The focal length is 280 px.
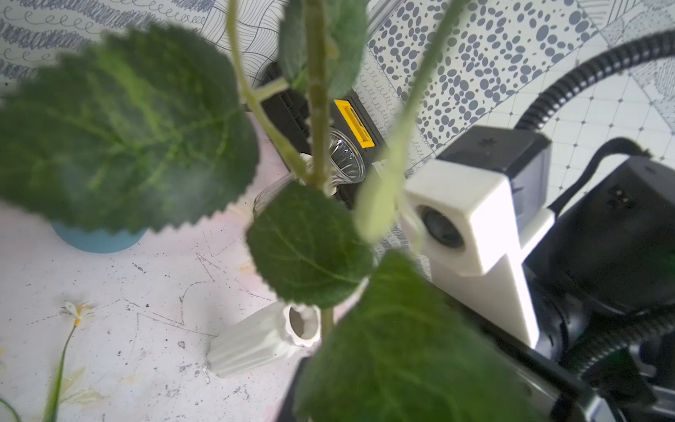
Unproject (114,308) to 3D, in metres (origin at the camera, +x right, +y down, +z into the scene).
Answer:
(-0.266, 0.109, 0.320)

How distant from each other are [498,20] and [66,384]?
0.86m

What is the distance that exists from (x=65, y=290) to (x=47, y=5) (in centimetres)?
31.3

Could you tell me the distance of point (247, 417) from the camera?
36.8 cm

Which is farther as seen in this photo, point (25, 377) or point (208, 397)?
point (208, 397)

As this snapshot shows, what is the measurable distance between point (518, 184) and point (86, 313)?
41.6cm

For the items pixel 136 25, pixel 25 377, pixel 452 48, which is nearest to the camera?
pixel 25 377

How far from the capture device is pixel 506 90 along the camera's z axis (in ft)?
1.97

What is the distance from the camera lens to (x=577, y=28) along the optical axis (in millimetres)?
525

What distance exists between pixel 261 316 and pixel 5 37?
0.44m

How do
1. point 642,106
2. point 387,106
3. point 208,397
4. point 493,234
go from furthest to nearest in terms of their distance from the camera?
point 387,106, point 642,106, point 208,397, point 493,234

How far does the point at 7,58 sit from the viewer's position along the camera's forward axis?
0.34 m

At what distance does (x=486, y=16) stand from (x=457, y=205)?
0.69m

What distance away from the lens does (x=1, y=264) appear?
0.887ft

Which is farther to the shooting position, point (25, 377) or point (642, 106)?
point (642, 106)

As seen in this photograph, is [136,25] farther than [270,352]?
Yes

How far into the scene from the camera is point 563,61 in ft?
1.78

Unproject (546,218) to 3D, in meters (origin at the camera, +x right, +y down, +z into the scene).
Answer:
(0.076, 0.003, 0.103)

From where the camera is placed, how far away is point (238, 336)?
319 millimetres

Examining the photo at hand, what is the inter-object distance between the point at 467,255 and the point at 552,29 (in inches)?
26.36

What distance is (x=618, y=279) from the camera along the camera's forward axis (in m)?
0.13

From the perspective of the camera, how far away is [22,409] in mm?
240

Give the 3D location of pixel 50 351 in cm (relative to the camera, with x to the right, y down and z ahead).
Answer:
(-29.1, 13.3, 26.8)
